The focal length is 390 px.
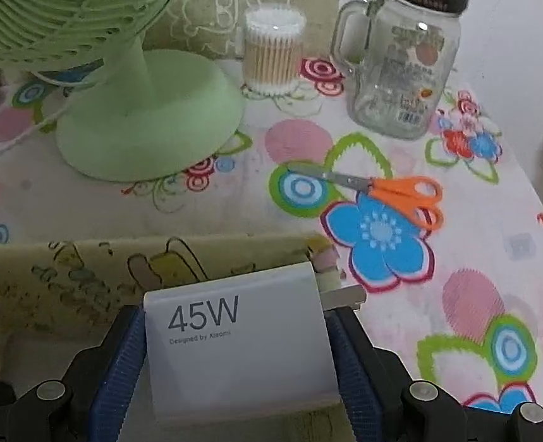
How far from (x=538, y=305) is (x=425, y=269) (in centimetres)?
10.5

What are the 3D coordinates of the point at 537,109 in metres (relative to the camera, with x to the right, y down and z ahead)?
(0.444, -0.179, 0.514)

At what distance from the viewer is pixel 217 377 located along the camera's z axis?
10.7 centimetres

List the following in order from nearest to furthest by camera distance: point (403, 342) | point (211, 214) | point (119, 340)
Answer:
1. point (119, 340)
2. point (403, 342)
3. point (211, 214)

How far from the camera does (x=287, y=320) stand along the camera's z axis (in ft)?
0.372

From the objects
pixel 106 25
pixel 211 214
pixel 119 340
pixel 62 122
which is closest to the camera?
pixel 119 340

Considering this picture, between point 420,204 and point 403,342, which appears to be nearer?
point 403,342

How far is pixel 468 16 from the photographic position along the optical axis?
1.263 ft

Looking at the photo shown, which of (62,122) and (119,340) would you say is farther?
(62,122)

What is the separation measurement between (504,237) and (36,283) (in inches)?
12.78

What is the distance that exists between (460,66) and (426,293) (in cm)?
35.4

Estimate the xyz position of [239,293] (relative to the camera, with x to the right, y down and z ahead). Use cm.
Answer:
(-1.0, 2.2, 11.8)

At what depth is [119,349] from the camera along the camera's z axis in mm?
90

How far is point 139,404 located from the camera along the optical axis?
7.41 inches

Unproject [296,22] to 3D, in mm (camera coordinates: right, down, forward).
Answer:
(25, -175, 313)

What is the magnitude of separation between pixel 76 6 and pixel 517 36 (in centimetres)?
52.1

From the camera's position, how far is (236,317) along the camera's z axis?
11.4 cm

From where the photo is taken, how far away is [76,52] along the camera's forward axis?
190 millimetres

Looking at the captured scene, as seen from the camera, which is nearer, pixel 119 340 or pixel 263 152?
pixel 119 340

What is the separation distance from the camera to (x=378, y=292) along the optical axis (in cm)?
24.8

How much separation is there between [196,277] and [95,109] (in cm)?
22.8

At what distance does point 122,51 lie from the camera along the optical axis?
0.859 feet

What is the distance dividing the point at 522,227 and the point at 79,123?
39.7 centimetres
